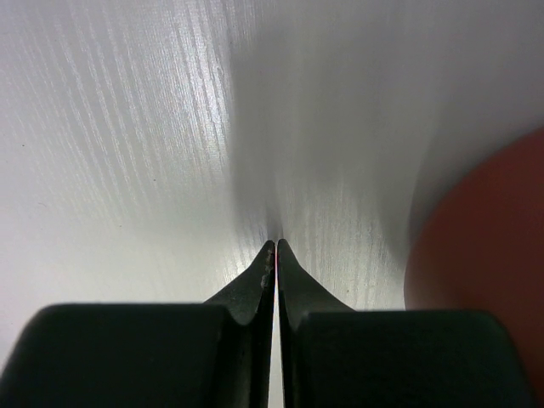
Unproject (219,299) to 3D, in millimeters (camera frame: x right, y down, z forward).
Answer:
(-14, 23, 83)

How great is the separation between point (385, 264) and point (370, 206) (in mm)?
36

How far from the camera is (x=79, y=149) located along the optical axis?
0.12m

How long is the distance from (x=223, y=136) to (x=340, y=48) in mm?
48

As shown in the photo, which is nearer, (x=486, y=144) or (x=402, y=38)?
(x=402, y=38)

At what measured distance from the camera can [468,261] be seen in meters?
0.12

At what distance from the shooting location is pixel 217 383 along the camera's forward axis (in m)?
0.04

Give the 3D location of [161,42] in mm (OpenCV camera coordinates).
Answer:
(-35, -49, 100)

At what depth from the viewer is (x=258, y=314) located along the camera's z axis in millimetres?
71

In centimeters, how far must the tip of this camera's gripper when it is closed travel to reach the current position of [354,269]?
4.1

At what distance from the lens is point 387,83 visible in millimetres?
106

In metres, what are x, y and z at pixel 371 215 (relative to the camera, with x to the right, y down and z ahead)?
(0.039, 0.004, 0.138)

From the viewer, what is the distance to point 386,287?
16.5 centimetres

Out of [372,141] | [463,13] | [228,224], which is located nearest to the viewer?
[463,13]

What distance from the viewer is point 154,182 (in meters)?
0.13

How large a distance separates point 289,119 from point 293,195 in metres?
0.03

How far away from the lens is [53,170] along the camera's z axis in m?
0.13

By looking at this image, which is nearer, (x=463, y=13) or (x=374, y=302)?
(x=463, y=13)

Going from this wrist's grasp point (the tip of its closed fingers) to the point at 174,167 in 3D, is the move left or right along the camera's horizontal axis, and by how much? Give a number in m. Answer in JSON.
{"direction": "left", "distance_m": 0.037}

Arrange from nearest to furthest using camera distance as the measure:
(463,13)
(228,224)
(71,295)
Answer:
1. (463,13)
2. (228,224)
3. (71,295)

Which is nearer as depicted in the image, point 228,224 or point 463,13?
point 463,13

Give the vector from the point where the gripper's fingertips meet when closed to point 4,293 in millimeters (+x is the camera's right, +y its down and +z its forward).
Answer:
(-139, 27, 21)

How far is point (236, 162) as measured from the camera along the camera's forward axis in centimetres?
12.4

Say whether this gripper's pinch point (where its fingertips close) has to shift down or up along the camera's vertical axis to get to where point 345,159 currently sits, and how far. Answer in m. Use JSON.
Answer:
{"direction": "up", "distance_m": 0.036}

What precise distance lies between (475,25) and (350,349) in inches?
4.18

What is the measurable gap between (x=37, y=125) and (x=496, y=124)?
0.526 ft
